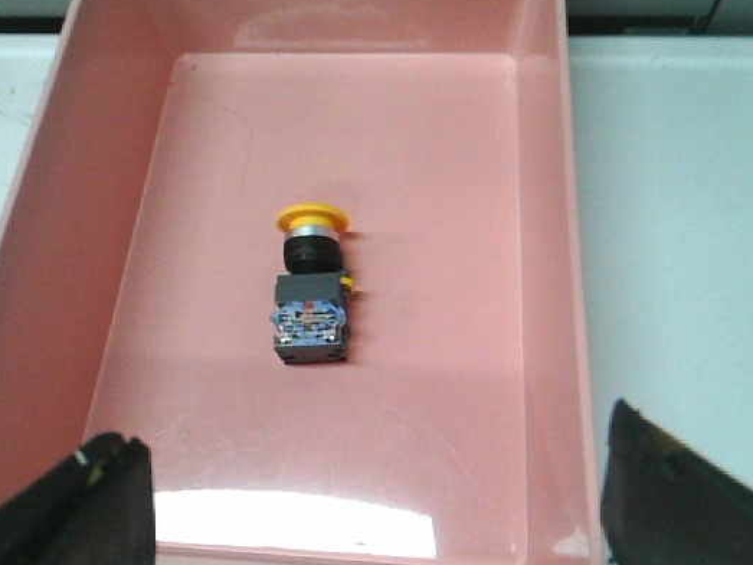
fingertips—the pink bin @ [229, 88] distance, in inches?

~14.6 in

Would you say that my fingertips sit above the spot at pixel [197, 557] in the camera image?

yes

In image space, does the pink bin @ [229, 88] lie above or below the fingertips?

above

